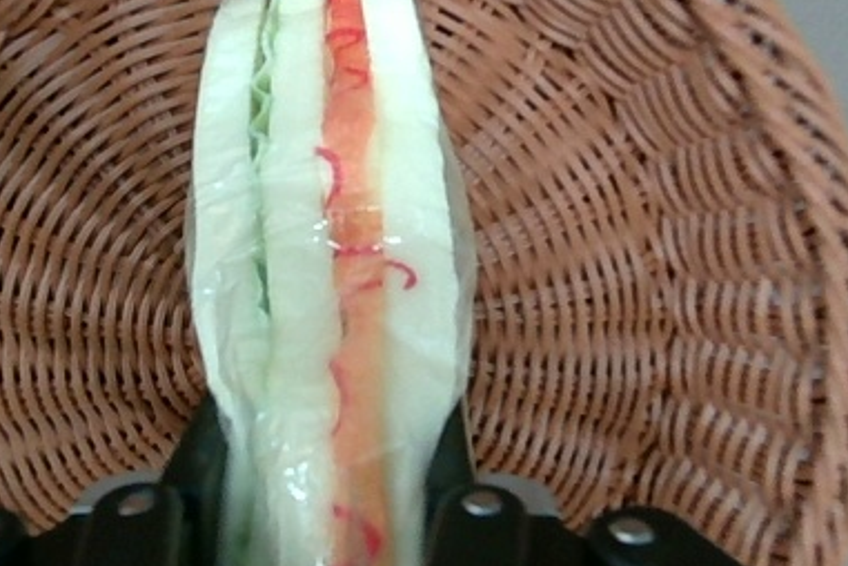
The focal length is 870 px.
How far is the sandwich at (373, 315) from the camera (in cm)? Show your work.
Real size ~ 4.9 cm
Edge pixels: (192, 315), (472, 315)
Size in pixels = 472 - 192 = 280 px
Depth = focal length * real size / size in pixels = 870 * 4.9 / 280 = 15.2 cm
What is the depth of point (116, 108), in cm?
23.6
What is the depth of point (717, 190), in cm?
22.0
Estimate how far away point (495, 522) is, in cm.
11.2
